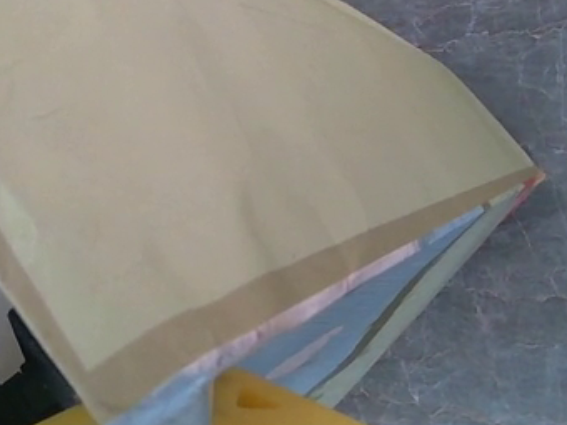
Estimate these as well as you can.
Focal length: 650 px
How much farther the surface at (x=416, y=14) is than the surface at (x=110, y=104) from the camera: 25.8 cm.
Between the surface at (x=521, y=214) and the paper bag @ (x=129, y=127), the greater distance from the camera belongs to the surface at (x=521, y=214).
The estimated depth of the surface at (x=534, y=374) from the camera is 29.8 cm.
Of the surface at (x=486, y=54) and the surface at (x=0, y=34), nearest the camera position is the surface at (x=0, y=34).
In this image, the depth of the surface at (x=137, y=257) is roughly 6.5 cm.
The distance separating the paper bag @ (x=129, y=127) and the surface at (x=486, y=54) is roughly 27.4 cm.
